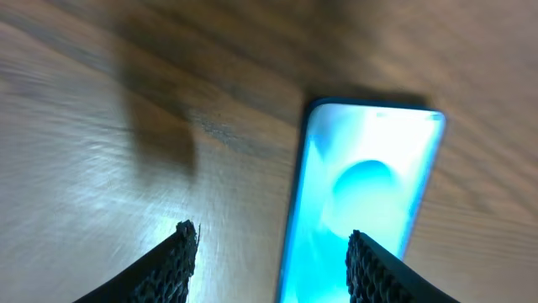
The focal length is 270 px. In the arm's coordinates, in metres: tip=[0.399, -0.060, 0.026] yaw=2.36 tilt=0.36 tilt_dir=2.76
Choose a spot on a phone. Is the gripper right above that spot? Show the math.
Phone: pixel (368, 143)
Where the gripper would land: (242, 198)
Error right in the picture ≈ 0.059 m
Error up in the picture ≈ 0.025 m
Picture right, in the arm's axes = (cos(yaw), sin(yaw)) = (cos(2.36), sin(2.36)) = (-0.710, 0.704)
Picture up, in the arm's axes = (-sin(yaw), cos(yaw)) = (-0.704, -0.710)
Move = error right × picture right + error up × picture up = 0.059 × (-0.710, 0.704) + 0.025 × (-0.704, -0.710) = (-0.059, 0.024) m
New position = tip + move = (0.399, -0.060) + (-0.059, 0.024) = (0.340, -0.036) m
Length of the move = √((-0.059)² + 0.024²) = 0.064 m
Lined up (within 0.02 m)? 0.064 ≥ 0.02, so no
